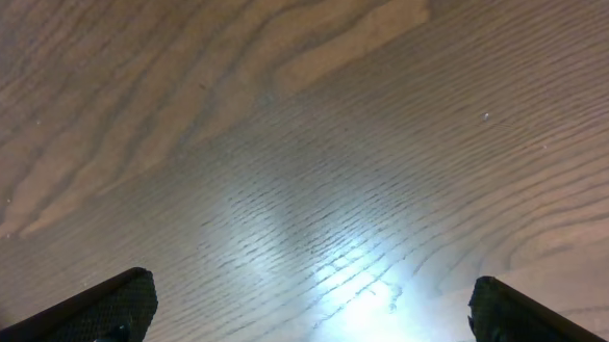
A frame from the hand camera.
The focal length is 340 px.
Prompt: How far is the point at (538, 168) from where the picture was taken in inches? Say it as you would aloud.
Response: Eight inches

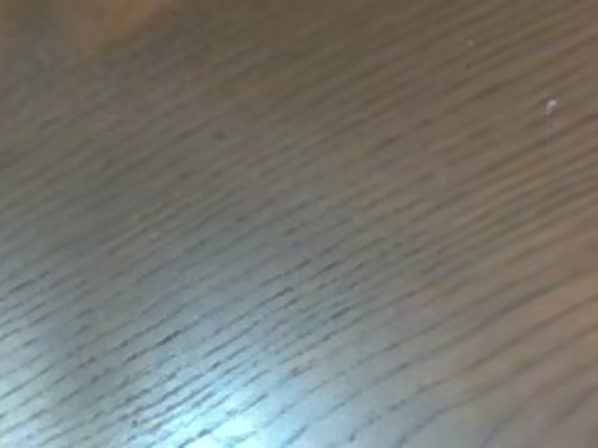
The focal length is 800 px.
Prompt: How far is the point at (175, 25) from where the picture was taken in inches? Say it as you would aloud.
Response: Eight inches

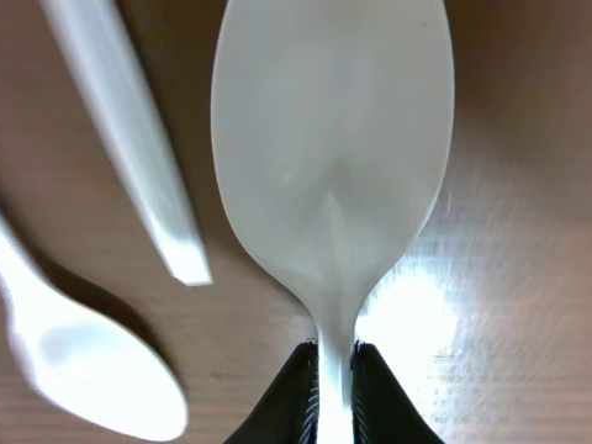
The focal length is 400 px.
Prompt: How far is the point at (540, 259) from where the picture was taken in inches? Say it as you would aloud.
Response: Four inches

